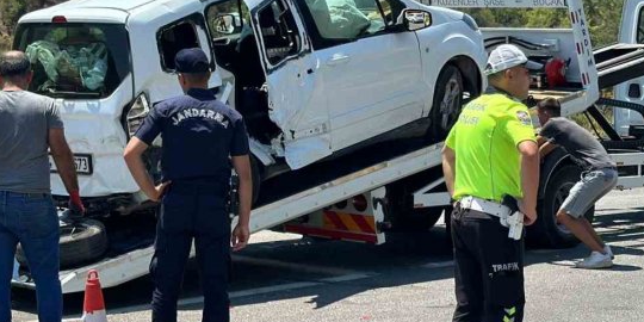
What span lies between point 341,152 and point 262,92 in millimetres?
924

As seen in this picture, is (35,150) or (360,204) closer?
(35,150)

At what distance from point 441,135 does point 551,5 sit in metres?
1.82

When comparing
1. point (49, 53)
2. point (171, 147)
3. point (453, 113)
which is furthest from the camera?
point (453, 113)

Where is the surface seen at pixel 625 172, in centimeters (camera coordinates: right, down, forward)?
(282, 10, 1242)

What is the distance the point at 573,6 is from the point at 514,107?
574 centimetres

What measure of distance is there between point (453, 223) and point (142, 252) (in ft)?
11.1

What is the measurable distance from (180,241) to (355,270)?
4.09 meters

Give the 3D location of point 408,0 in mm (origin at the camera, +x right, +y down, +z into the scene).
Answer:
(707, -1312, 10840)

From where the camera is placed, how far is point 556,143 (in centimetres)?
1077

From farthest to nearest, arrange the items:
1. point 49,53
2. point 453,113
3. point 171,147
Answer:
point 453,113
point 49,53
point 171,147

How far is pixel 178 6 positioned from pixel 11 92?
2.25 metres

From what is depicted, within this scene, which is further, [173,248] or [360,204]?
[360,204]

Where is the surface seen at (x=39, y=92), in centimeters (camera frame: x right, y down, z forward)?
(-199, -48, 930)

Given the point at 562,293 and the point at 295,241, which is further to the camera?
the point at 295,241

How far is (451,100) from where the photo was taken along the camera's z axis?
1119cm

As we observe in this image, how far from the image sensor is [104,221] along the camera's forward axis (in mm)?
9651

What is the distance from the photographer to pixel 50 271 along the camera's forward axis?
7.23m

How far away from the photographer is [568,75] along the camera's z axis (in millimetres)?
12114

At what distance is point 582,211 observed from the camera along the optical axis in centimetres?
1079

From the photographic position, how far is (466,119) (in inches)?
243

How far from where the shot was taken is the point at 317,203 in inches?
389

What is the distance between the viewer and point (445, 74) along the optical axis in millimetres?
11076
